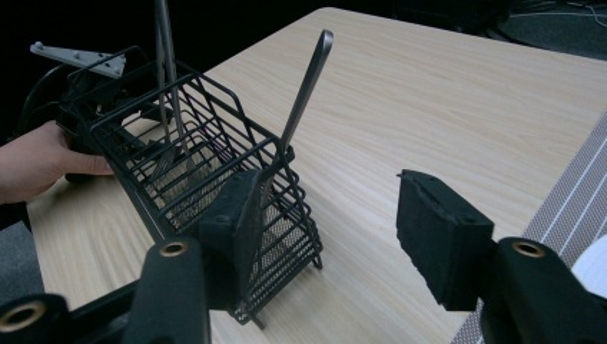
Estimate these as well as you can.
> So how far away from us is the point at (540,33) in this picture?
~154.3 centimeters
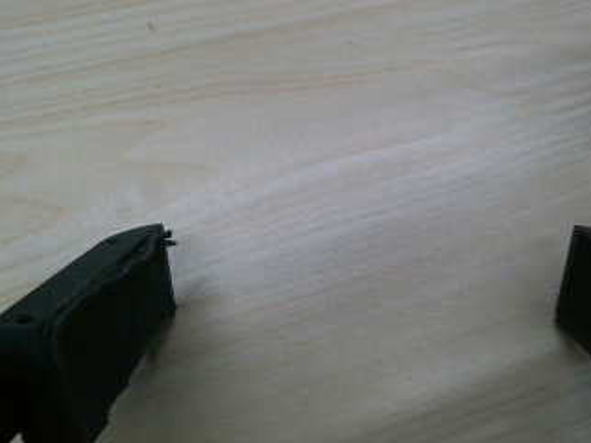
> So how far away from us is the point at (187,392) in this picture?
~10.9 centimeters
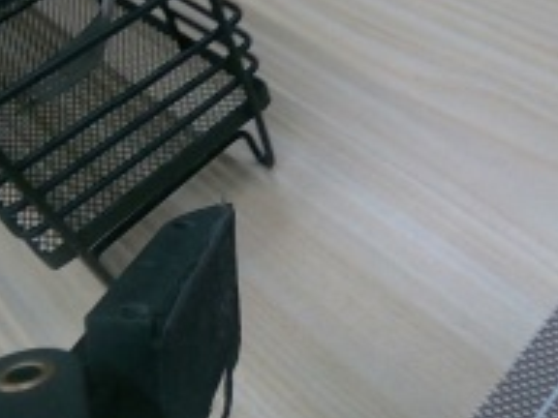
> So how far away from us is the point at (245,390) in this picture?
~17.1 centimeters
